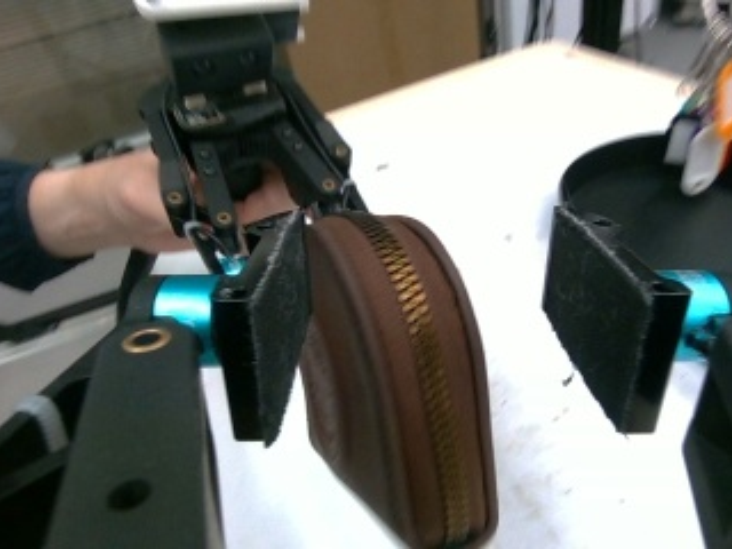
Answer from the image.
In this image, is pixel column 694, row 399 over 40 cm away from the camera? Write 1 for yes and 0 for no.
0

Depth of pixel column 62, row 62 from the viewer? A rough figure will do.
218 cm

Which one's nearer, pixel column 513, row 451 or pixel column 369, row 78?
pixel column 513, row 451

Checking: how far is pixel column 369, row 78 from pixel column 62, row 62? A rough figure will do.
134 cm

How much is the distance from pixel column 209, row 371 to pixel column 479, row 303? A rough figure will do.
18 cm

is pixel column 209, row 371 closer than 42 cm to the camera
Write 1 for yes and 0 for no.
1

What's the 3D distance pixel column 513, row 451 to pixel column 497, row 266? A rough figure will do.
14 cm

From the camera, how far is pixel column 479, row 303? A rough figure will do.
31 cm

